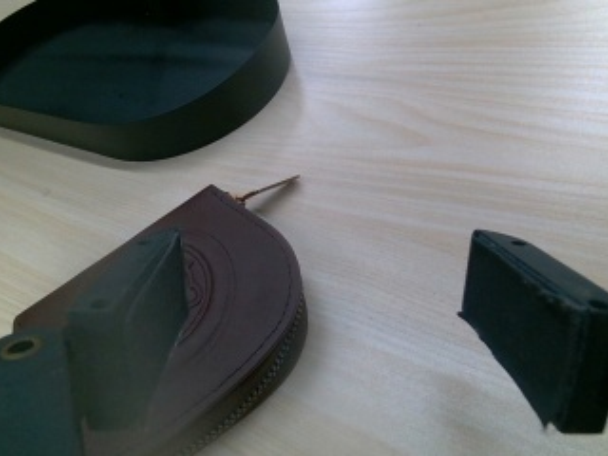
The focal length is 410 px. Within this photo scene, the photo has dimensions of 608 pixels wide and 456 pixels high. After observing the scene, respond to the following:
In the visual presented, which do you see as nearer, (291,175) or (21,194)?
(291,175)

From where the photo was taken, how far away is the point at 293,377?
0.150 m

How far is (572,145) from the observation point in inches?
7.16

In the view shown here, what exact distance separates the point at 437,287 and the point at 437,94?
11.3 centimetres

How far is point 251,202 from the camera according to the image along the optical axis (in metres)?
0.204

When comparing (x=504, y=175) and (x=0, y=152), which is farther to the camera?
(x=0, y=152)

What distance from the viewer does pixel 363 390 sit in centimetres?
14.3

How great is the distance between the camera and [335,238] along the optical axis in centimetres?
18.1

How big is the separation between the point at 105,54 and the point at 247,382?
1.040ft

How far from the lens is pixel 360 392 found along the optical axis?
0.142 meters

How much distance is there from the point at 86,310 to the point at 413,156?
0.547 feet

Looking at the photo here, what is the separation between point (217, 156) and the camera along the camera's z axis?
0.750 ft

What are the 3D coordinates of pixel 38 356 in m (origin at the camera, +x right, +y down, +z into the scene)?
(-0.039, 0.019, 0.059)

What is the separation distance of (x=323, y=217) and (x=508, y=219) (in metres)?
0.076

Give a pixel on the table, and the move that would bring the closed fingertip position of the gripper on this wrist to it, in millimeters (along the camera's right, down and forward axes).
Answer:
[474,114], offset (79, -62, 92)

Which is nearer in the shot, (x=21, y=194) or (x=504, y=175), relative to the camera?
(x=504, y=175)

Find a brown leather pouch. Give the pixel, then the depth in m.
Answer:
(219, 314), 0.141 m

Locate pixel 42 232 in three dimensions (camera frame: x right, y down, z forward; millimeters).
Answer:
(-147, 3, 225)

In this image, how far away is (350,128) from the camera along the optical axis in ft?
0.717
